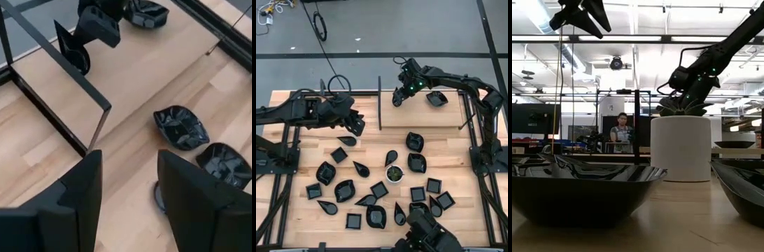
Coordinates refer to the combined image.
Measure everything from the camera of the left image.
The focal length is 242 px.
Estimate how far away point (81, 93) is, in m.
0.40
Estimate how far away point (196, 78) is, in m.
0.53
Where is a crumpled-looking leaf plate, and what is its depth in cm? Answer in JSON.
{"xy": [180, 127], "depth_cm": 43.1}
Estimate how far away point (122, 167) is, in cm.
40.5
